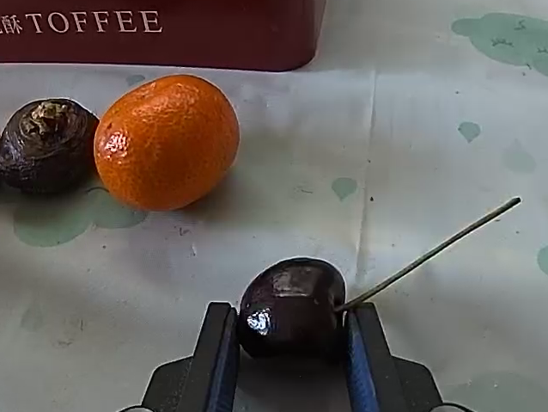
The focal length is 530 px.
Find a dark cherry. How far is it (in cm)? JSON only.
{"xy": [291, 308], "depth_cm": 11.3}
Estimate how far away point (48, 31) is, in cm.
19.5
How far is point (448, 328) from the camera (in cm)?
12.9
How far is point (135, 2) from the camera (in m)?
0.181
